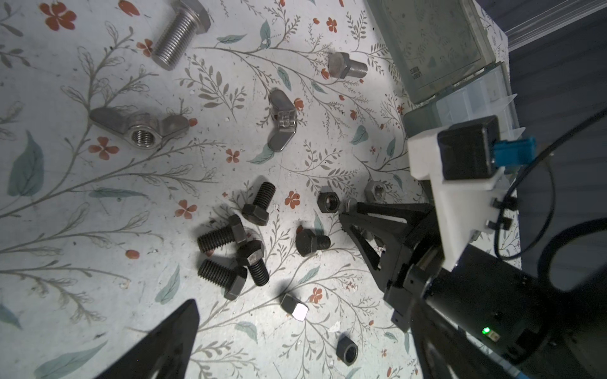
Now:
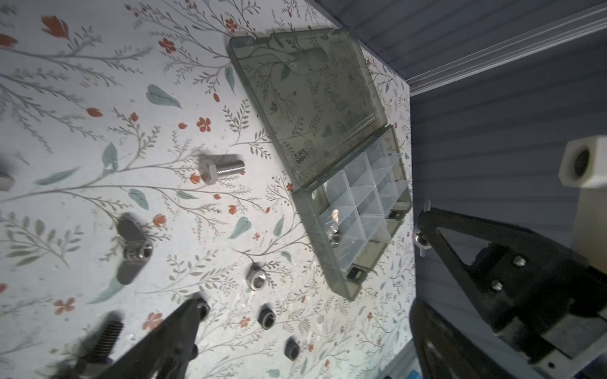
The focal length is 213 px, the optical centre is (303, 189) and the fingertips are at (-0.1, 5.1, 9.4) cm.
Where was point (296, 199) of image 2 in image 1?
[407, 122]
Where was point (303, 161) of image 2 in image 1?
[417, 79]
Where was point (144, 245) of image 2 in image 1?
[294, 117]
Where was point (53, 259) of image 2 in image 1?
[226, 110]
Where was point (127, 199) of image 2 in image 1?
[276, 75]
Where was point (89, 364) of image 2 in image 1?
[257, 206]
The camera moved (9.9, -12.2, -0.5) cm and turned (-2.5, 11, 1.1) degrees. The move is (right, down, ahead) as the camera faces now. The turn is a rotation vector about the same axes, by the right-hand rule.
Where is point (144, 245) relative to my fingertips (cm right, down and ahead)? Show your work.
Match in image 1: (294, 117)
Lens distortion: small
With the camera's turn undone = (294, 117) rotated by (2.5, -11, -1.1) degrees = (250, 105)
Parallax in y = 105 - 245 = -140 px
Pixels from centre = 105 - 189 = -84 px
Depth = (focal length * move down - pixels from centre * move ahead) / parallax = (213 * (-12.2) - (-84) * (-0.5)) / (-140) = (-2598.6 - 42) / (-140) = -2640.6 / (-140) = 18.9 cm
Right of the camera: about -14.2 cm
Down from the camera: about 4.7 cm
Offset = (right, down, depth) - fingertips = (-14.2, 4.7, 18.9) - (-0.1, 5.1, 9.4) = (-14.1, -0.4, 9.5) cm
Is that point where the fingertips would close? no
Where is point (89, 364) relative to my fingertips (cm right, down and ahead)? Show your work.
Match in image 1: (257, 206)
Lens distortion: small
With the camera's turn undone = (257, 206) rotated by (2.5, -11, -1.1) degrees = (212, 199)
Parallax in y = 199 - 364 = -165 px
Pixels from centre = 199 - 189 = 10 px
Depth = (focal length * move down - pixels from centre * move ahead) / parallax = (213 * (-12.2) - 10 * (-0.5)) / (-165) = (-2598.6 - (-5)) / (-165) = -2593.6 / (-165) = 15.7 cm
Right of the camera: about -15.8 cm
Down from the camera: about 12.1 cm
Offset = (right, down, depth) - fingertips = (-15.8, 12.1, 15.7) - (-0.1, 5.1, 9.4) = (-15.7, 7.0, 6.3) cm
Is that point where the fingertips would close? no
